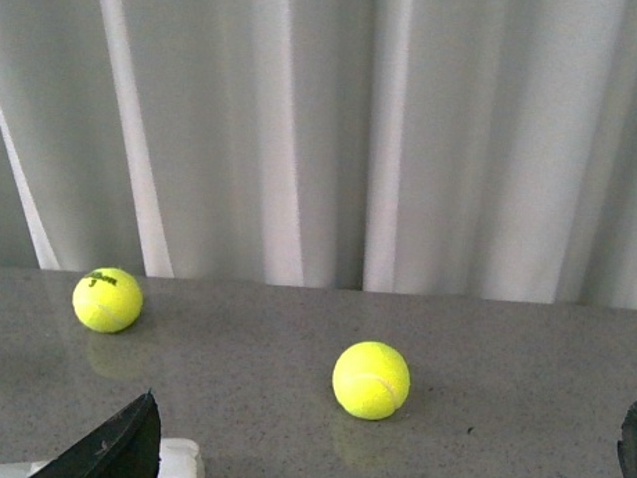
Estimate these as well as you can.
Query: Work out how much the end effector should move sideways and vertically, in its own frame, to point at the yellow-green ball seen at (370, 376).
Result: It's 1.9 centimetres right and 21.9 centimetres down.
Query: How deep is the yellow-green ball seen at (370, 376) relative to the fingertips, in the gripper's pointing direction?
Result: 28.1 centimetres more.
